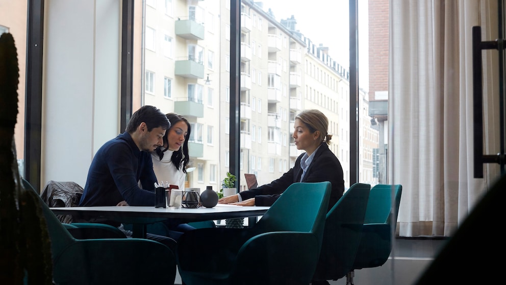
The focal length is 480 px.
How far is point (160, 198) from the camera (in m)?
2.191
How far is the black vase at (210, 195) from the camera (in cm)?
234.6
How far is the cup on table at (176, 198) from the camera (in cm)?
231.4
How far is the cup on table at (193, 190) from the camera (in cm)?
249.0
